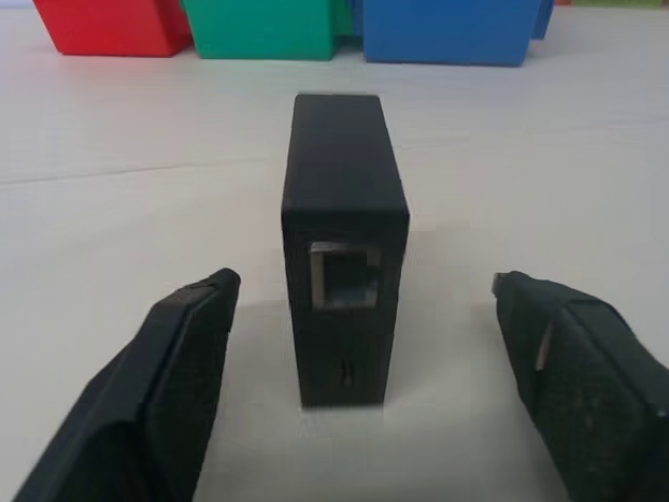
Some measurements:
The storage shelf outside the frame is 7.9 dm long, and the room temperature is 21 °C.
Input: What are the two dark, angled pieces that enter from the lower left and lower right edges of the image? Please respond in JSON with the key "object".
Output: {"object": "gripper fingers"}
Input: Which sits in front relative to the camera, point (530, 293) or point (507, 57)? Tell me briefly.
Output: Should be point (530, 293).
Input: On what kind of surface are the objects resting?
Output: A flat, whitish surface
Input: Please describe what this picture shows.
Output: A black rectangular block with a square opening in its front stands between two gripper fingers, with red, green and blue objects in a row behind it.
Input: From the camera, how far is the small black box near (343, 205)? Answer in cm. Tell me briefly.
Output: Depth: 6.9 cm.
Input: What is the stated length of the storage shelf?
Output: 7.9 dm
